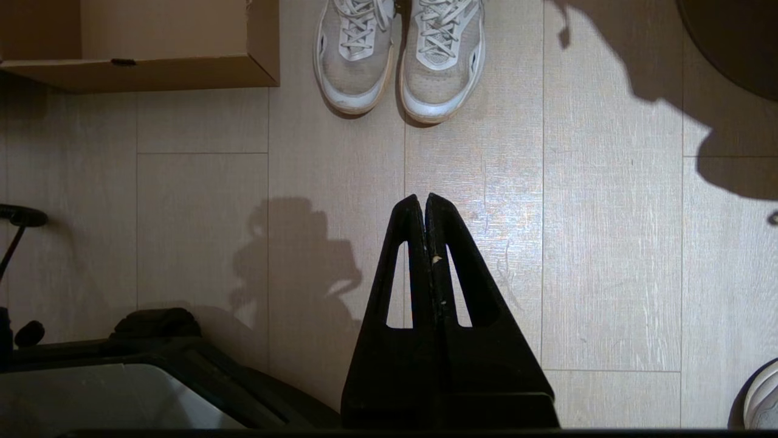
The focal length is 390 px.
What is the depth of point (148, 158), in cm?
59.6
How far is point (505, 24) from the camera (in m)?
0.57
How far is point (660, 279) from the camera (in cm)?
57.6
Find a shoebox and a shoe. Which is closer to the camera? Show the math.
Shoebox: pixel (90, 46), depth ≈ 59.2 cm
Shoe: pixel (352, 49), depth ≈ 52.8 cm
Compare the depths: 52.8 < 59.2
Closer: shoe
